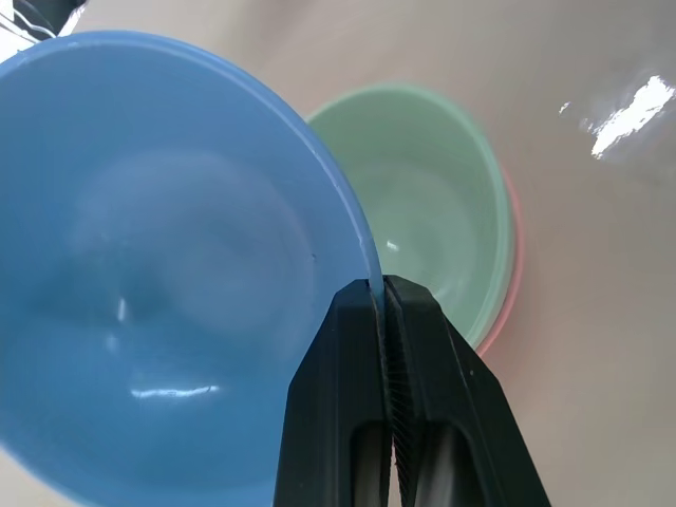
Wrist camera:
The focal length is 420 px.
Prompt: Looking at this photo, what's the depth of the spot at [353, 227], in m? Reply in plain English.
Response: The spot at [353, 227] lies at roughly 0.10 m from the camera.

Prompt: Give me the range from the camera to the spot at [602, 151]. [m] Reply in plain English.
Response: In camera coordinates, the spot at [602, 151] has a depth of 0.19 m.

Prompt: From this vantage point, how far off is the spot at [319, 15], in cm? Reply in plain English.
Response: The spot at [319, 15] is at a depth of 31 cm.

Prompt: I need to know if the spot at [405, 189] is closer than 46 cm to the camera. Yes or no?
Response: yes

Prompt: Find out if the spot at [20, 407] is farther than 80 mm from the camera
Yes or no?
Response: yes

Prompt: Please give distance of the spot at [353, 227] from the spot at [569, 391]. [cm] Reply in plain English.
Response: In the real scene, the spot at [353, 227] and the spot at [569, 391] are separated by 15 cm, point to point.

